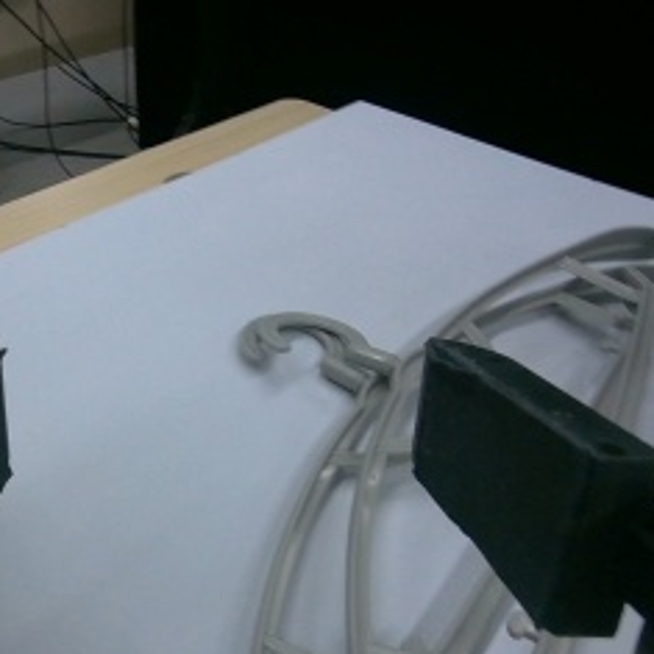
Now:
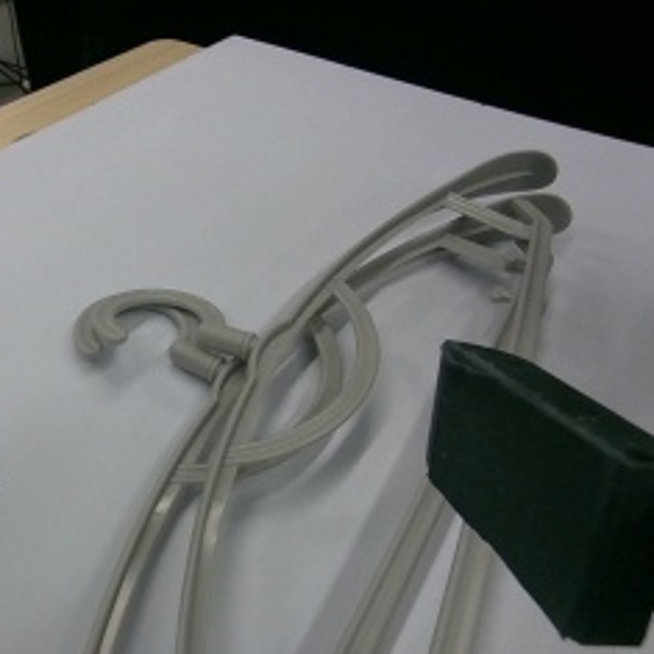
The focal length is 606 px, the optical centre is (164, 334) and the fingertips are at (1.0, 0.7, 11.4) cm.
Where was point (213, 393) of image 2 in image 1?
[359, 400]
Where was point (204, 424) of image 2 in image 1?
[352, 424]
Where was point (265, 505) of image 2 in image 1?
[408, 489]
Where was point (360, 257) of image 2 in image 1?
[485, 303]
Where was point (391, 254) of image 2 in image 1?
[512, 303]
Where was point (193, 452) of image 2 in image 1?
[345, 443]
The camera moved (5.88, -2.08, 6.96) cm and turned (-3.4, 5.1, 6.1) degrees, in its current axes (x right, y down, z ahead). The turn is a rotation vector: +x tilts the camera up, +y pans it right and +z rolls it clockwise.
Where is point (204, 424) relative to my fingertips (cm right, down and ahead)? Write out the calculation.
Match in image 1: (352, 424)
Lens distortion: small
Corrected for the turn = (352, 424) rotated by (3.4, -5.1, -6.1) degrees = (300, 369)
Disparity in x = 300 - 204 = 96 px
Pixels from centre = 300 - 164 = 136 px
Depth = (focal length * move right - pixels from centre * move ahead) / disparity = (606 * 5.88 - 136 * 6.96) / 96 = (3563.28 - 946.56) / 96 = 2616.72 / 96 = 27.3 cm
Right of the camera = (x - centre x) * depth / focal length = (204 - 164) * 27.3 / 606 = 1.8 cm
Down from the camera = (y - centre y) * depth / focal length = (424 - 334) * 27.3 / 606 = 4.1 cm
Offset = (right, down, depth) - fingertips = (1.8, 4.1, 27.3) - (1.0, 0.7, 11.4) = (0.8, 3.4, 15.9) cm
Between the fingers? no
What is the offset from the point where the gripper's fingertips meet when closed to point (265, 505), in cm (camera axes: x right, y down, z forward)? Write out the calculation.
Match in image 1: (408, 489)
Lens distortion: small
Corrected for the turn = (408, 489) rotated by (3.4, -5.1, -6.1) degrees = (357, 424)
Disparity in x = 357 - 265 = 92 px
Pixels from centre = 357 - 164 = 193 px
Depth = (focal length * move right - pixels from centre * move ahead) / disparity = (606 * 5.88 - 193 * 6.96) / 92 = (3563.28 - 1343.28) / 92 = 2220 / 92 = 24.1 cm
Right of the camera = (x - centre x) * depth / focal length = (265 - 164) * 24.1 / 606 = 4.0 cm
Down from the camera = (y - centre y) * depth / focal length = (505 - 334) * 24.1 / 606 = 6.8 cm
Offset = (right, down, depth) - fingertips = (4.0, 6.8, 24.1) - (1.0, 0.7, 11.4) = (3.0, 6.1, 12.7) cm
Between the fingers? no
